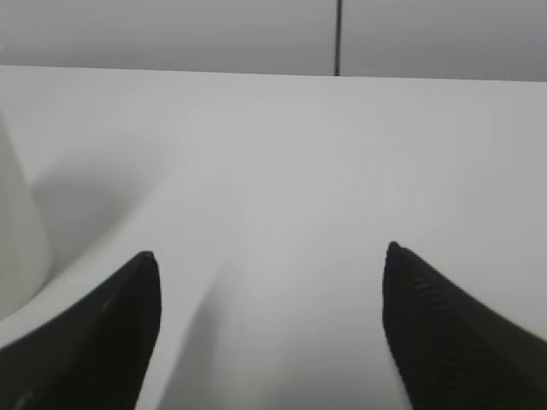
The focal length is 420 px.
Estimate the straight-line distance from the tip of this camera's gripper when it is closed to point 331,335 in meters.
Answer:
0.044

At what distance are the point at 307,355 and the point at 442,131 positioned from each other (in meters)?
0.170

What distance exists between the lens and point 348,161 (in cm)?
23.8

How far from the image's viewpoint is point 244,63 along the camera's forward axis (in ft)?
1.249

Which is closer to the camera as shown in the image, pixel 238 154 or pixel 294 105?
pixel 238 154

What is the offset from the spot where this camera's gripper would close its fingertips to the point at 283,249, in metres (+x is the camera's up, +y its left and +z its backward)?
(-0.001, -0.005, -0.064)

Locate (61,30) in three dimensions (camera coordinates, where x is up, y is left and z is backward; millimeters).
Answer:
(150, 201, -398)

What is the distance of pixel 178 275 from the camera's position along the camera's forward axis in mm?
178

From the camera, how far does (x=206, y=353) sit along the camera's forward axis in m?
0.148

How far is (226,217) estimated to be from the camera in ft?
0.677

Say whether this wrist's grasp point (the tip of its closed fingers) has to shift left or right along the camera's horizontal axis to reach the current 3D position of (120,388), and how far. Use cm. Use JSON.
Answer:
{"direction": "left", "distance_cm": 3.3}

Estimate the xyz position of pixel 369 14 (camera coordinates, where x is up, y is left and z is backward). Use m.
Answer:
(0.141, -0.075, -0.338)

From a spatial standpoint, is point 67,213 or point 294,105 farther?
point 294,105

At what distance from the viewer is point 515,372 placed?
0.064m

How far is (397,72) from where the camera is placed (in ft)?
1.181

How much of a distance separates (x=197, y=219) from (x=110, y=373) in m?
0.122

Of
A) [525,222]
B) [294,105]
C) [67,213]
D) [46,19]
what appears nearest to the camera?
[525,222]

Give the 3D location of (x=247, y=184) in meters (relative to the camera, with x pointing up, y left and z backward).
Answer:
(0.002, 0.015, -0.227)

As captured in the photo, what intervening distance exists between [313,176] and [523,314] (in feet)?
0.379

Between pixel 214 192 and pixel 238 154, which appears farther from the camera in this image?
pixel 238 154

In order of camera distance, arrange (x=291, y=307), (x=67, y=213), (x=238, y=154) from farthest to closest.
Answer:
(x=238, y=154)
(x=67, y=213)
(x=291, y=307)

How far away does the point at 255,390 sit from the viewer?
136 mm

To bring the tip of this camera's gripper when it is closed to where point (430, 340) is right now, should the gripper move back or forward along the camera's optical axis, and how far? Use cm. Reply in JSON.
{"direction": "back", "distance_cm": 3.0}

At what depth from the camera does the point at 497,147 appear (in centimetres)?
23.6

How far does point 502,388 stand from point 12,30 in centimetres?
48.7

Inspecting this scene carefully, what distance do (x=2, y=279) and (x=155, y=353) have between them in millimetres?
67

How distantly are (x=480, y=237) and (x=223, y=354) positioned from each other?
0.118 m
